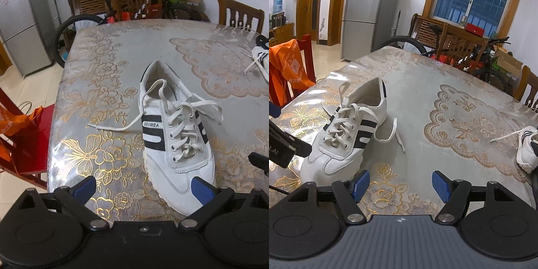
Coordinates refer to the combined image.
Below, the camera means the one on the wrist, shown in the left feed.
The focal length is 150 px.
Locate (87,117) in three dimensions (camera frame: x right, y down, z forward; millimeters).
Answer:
(-89, -32, 283)

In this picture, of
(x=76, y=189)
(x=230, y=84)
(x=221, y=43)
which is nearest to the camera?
(x=76, y=189)

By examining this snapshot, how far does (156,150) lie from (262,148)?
0.23 meters

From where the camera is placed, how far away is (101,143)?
9.96 inches

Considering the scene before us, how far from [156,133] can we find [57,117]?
0.21 meters

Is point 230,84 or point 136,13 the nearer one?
point 230,84

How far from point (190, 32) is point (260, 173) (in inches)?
21.72

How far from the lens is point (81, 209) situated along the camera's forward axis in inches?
2.79

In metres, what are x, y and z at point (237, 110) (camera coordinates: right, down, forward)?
(0.217, -0.055, 0.275)

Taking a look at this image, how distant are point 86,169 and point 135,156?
8.0 cm

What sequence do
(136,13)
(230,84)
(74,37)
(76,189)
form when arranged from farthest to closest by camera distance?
(74,37)
(136,13)
(230,84)
(76,189)

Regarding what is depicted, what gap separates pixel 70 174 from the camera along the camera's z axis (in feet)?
0.74

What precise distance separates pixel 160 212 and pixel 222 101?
254 mm

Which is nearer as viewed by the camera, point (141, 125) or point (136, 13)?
point (141, 125)

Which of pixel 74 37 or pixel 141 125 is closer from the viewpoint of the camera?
pixel 141 125

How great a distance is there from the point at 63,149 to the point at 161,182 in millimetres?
176

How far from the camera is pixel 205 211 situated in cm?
6.6

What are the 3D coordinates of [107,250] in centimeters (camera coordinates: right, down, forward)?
(-1.1, 4.2, 4.4)

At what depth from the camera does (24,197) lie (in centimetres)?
7.2

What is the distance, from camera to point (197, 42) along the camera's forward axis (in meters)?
0.43

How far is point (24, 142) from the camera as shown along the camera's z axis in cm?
66.8

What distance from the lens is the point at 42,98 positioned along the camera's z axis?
1392mm

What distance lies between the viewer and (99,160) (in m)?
0.24
